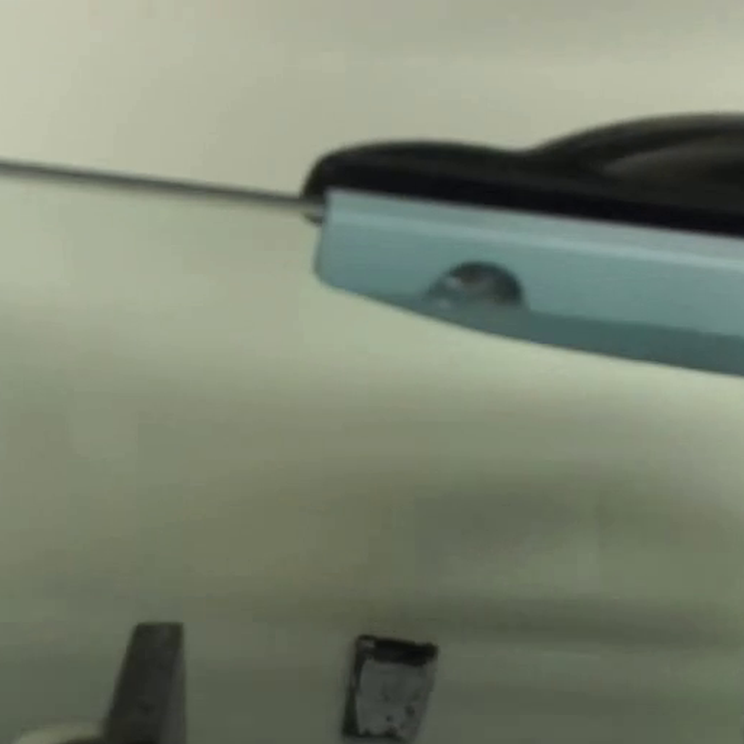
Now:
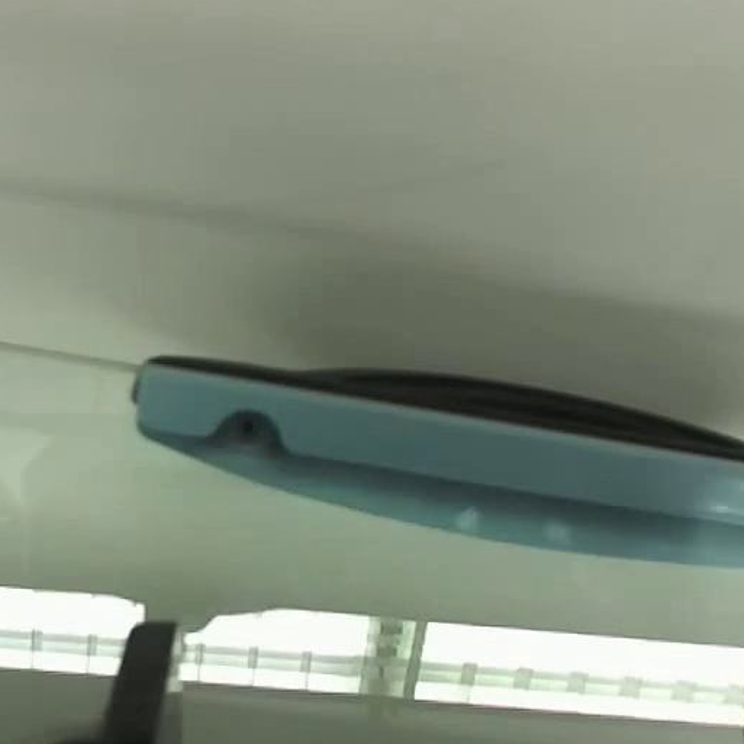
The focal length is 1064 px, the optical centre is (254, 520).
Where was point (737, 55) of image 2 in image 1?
out of view
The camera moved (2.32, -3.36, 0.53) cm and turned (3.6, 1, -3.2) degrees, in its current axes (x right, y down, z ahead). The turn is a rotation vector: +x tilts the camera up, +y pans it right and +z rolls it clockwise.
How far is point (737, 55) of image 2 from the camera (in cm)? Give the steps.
Same point in image 1: out of view, so can't triangulate
Depth by eye: about 19.2 cm
